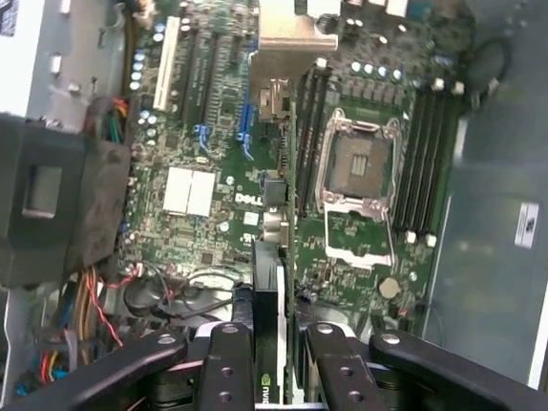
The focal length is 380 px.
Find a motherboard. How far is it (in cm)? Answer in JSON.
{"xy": [207, 190], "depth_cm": 35.6}
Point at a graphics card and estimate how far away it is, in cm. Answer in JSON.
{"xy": [267, 324], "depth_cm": 13.2}
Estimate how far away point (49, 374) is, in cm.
25.0
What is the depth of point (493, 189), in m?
0.304
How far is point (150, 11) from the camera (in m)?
0.341
